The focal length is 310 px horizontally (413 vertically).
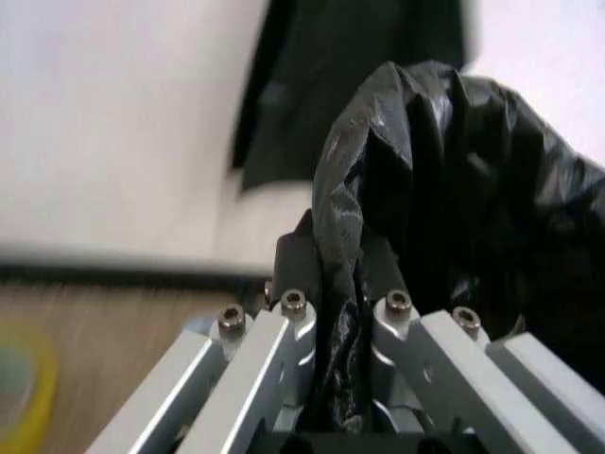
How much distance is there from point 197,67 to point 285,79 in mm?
103

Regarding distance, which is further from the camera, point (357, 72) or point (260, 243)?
point (260, 243)

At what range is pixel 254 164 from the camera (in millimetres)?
405

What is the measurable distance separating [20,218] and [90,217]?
6.7cm

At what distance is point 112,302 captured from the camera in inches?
17.53

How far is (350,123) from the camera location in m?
0.119

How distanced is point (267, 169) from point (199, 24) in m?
0.156

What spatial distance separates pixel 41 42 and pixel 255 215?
0.294 meters

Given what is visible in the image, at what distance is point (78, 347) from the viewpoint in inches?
16.15

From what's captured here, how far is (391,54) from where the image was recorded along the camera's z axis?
41.8 centimetres

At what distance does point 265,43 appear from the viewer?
1.110 feet

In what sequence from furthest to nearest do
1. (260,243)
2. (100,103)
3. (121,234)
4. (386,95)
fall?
(260,243) > (121,234) > (100,103) > (386,95)

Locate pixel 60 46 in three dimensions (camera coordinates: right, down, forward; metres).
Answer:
(-0.234, -0.133, 0.295)

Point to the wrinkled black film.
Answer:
[444, 180]

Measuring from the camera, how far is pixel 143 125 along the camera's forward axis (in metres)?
0.361

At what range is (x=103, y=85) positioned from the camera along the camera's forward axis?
1.066 ft

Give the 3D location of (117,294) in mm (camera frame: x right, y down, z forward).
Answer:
(-270, 72, 449)

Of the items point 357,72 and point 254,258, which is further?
point 254,258
